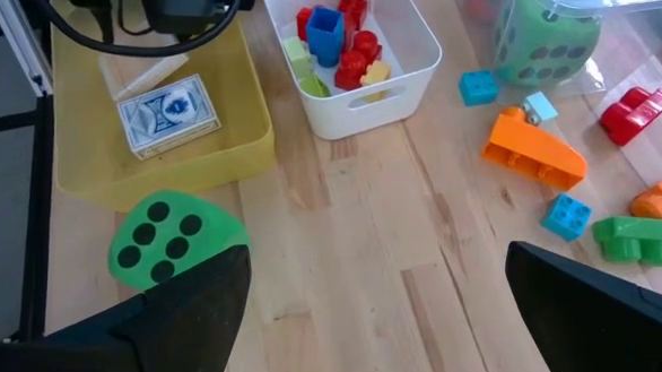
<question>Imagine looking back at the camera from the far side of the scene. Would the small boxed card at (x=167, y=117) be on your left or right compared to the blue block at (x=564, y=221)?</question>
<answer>Right</answer>
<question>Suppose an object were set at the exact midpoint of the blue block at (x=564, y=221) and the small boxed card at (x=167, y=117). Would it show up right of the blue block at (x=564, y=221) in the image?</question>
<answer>No</answer>
